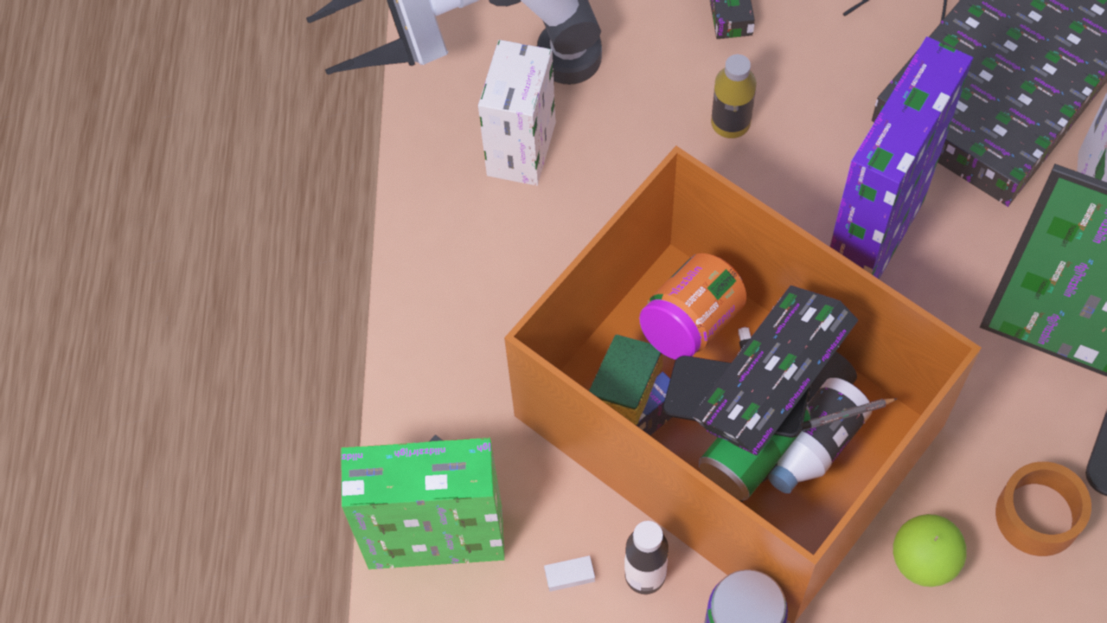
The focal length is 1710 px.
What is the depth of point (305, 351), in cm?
288.4
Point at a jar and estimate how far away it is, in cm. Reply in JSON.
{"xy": [693, 305], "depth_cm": 186.5}
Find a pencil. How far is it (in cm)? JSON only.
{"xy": [846, 414], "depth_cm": 185.1}
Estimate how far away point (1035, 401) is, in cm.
199.2
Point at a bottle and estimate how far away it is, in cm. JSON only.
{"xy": [646, 558], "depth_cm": 180.4}
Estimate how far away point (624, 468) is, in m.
1.87
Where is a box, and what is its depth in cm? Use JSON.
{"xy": [517, 112], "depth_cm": 199.1}
